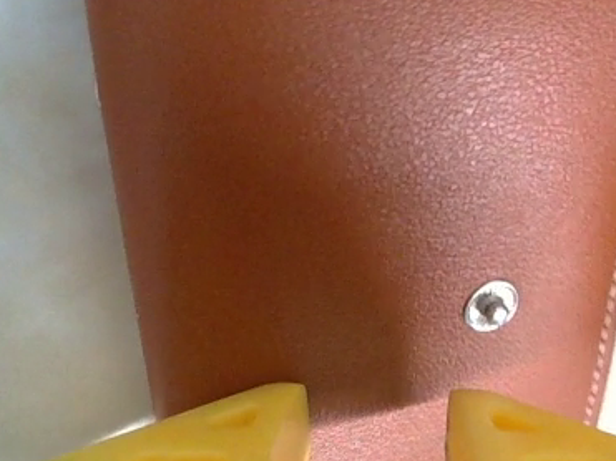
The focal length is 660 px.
- How far must the arm move sideways so the gripper is aligned with the small metal snap @ (492, 305)?
- Right by 1.7 cm.
- What's the approach distance from the fingertips to the small metal snap @ (492, 305)?
- 1.0 cm.
- Give the vertical distance between the gripper's pointing direction and the small metal snap @ (492, 305) in the hand-mounted camera view.
- Up by 1.3 cm.
